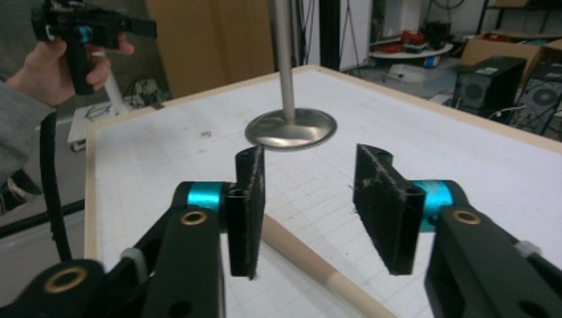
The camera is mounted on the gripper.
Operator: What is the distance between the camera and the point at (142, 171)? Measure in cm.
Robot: About 40.1 cm.
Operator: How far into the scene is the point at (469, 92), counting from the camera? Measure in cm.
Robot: About 150.2 cm.
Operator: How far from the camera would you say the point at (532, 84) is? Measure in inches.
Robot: About 53.9 in.
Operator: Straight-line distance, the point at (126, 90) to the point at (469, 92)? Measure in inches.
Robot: About 95.6 in.
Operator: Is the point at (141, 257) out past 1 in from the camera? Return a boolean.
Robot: True
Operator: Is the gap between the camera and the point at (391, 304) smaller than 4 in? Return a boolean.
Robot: False
